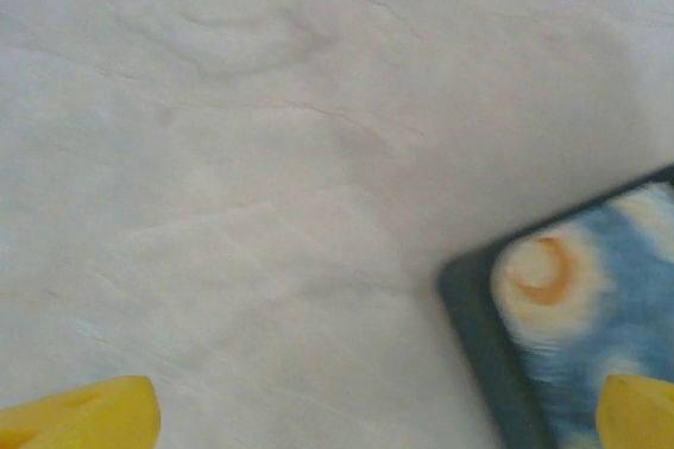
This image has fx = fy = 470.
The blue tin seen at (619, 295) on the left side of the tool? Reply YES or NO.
NO
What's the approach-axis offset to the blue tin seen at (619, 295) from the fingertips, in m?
To be level with the blue tin seen at (619, 295), the gripper must still advance 0.04 m.
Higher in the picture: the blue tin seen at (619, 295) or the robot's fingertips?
In the picture, the blue tin seen at (619, 295) appears higher than the robot's fingertips.
